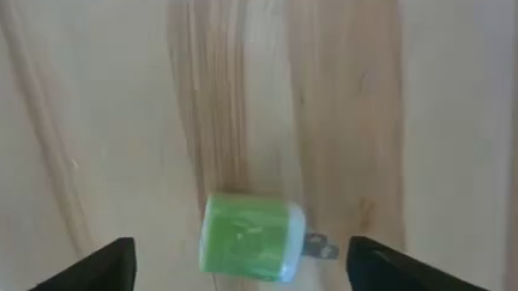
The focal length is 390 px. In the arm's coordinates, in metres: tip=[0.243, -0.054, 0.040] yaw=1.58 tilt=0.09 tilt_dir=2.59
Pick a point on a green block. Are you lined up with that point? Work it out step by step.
Green block: at (251, 240)
Where the gripper would land: (231, 209)
Offset right in the image ≈ 0.008 m
Offset up in the image ≈ -0.013 m
Image right, in the arm's axes = (cos(yaw), sin(yaw)) = (cos(1.58), sin(1.58)) = (-0.009, 1.000)
Image up, in the arm's axes = (-sin(yaw), cos(yaw)) = (-1.000, -0.009)
Move = offset right × image right + offset up × image up = 0.008 × (-0.009, 1.000) + (-0.013) × (-1.000, -0.009) = (0.013, 0.008) m
Target = tip + move = (0.243, -0.054) + (0.013, 0.008) = (0.256, -0.046) m
Distance to move = √(0.013² + 0.008²) = 0.015 m
Lined up (within 0.02 m)? 0.015 < 0.02, so yes
